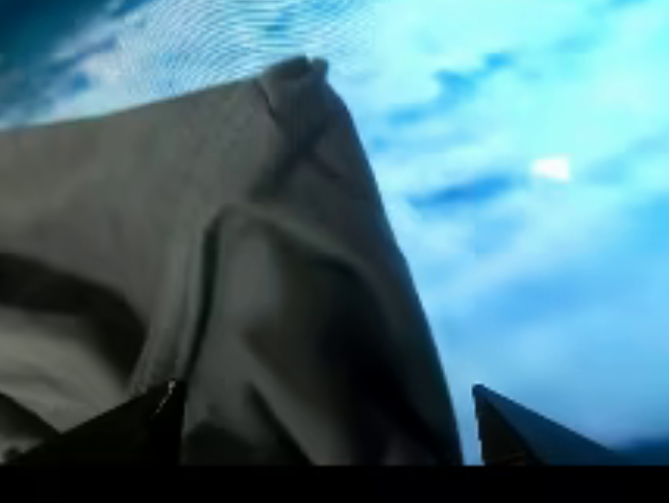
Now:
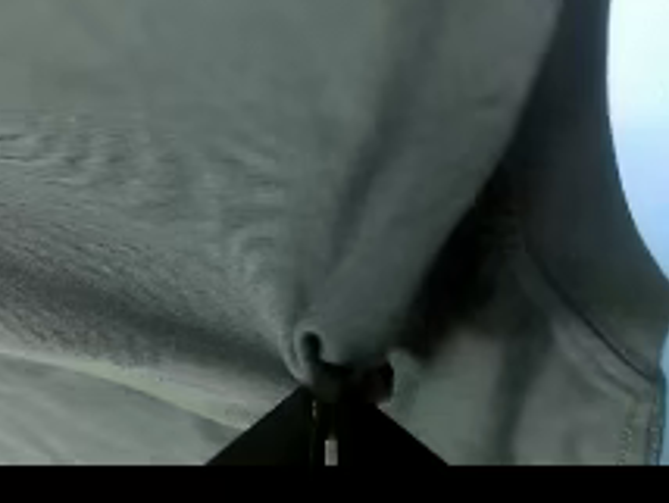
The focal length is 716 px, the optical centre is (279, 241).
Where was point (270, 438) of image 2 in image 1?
on the gripper
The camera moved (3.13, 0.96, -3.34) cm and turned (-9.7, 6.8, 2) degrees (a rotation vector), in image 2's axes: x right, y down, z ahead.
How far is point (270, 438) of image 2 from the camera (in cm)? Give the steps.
Match in image 1: it moves with the camera, so can't triangulate
Estimated depth ≈ 14.9 cm
